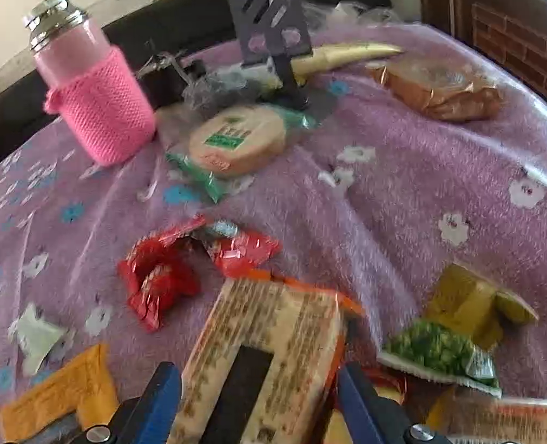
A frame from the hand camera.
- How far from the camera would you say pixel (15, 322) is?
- 194 mm
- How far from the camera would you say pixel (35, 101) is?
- 1138 mm
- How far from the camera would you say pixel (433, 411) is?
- 99 mm
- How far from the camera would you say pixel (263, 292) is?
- 139 mm
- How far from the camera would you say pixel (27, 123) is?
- 1160 mm
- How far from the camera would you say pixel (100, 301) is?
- 186 mm
